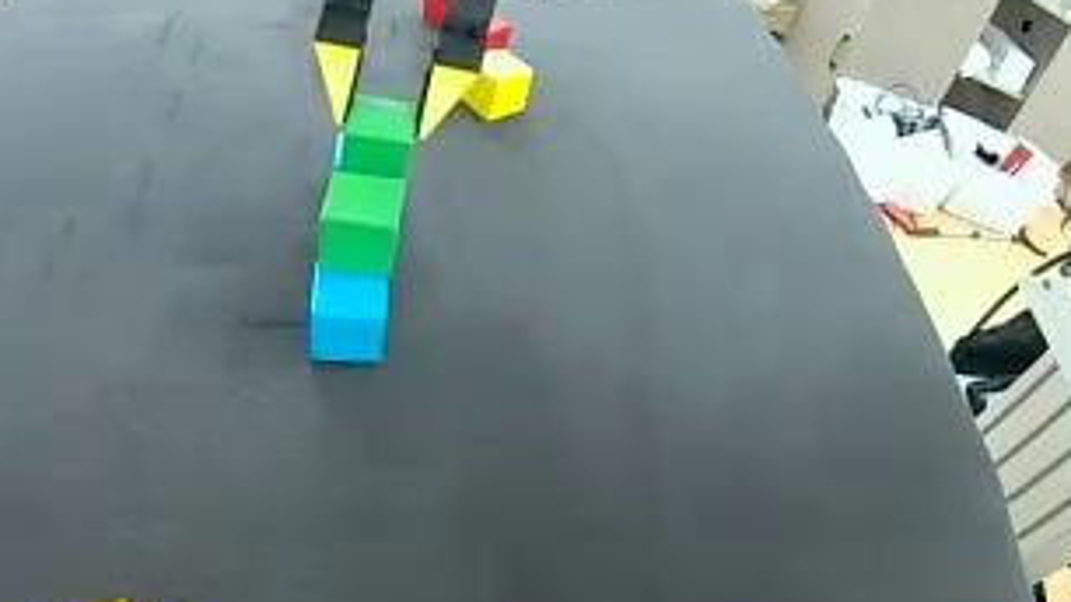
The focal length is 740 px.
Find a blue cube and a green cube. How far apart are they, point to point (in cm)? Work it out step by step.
Blue cube: pixel (348, 302), depth ~ 29.0 cm
Green cube: pixel (362, 208), depth ~ 28.1 cm
Difference across the image ~ 3.7 cm
Depth difference = 29.0 - 28.1 = 0.9 cm
Straight-line distance = sqrt(difference across the image**2 + depth difference**2) = sqrt(3.7**2 + 0.9**2) = 3.8 cm
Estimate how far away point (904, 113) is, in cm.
169.6
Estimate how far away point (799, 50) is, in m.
1.950
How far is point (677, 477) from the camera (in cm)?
30.4
